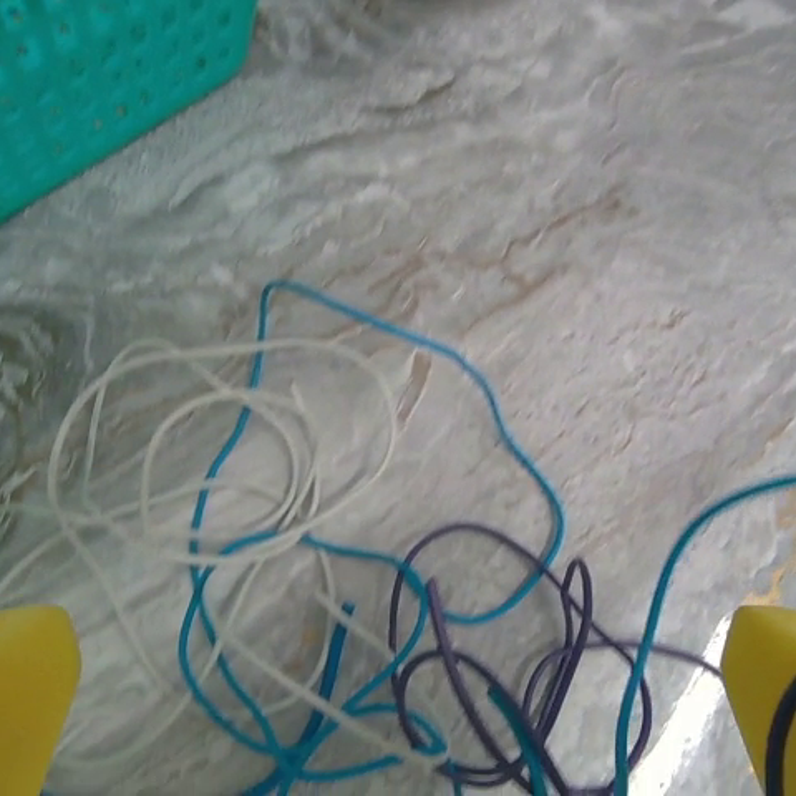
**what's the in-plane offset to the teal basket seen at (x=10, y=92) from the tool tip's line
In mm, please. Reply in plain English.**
100 mm left and 72 mm up to line up with the teal basket.

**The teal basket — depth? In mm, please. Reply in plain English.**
The teal basket sits about 166 mm away.

